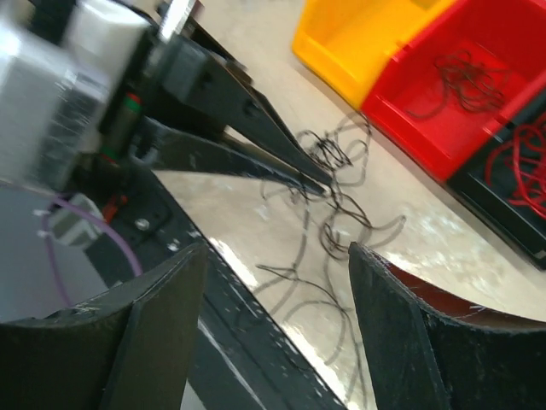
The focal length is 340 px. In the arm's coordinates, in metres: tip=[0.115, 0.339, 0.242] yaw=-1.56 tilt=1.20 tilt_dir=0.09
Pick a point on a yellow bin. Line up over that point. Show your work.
Yellow bin: at (347, 38)
Spot straight below the gripper: (320, 290)
Offset right in the picture ~ 0.047 m
Offset up in the picture ~ 0.313 m
Picture right, in the arm's axes = (cos(yaw), sin(yaw)) = (cos(-1.56), sin(-1.56)) = (0.011, -1.000)
Picture up, in the arm's axes = (-sin(yaw), cos(yaw)) = (1.000, 0.011)
Move = offset right * picture right + offset up * picture up = 0.047 * (0.011, -1.000) + 0.313 * (1.000, 0.011) = (0.314, -0.044) m
New position = tip + move = (0.115, 0.339) + (0.314, -0.044) = (0.429, 0.295) m
Length of the move = sqrt(0.314**2 + (-0.044)**2) = 0.317 m
Already lined up (within 0.02 m)? 0.317 >= 0.02, so no
